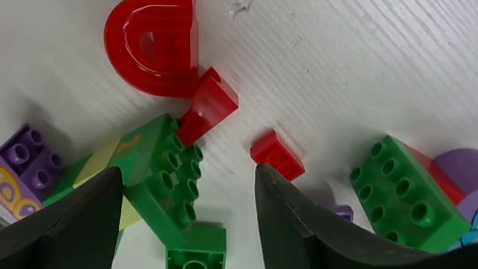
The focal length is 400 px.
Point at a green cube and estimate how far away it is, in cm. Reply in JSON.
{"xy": [194, 264], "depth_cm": 22.2}
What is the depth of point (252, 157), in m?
0.20
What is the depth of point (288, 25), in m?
0.18
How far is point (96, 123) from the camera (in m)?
0.21
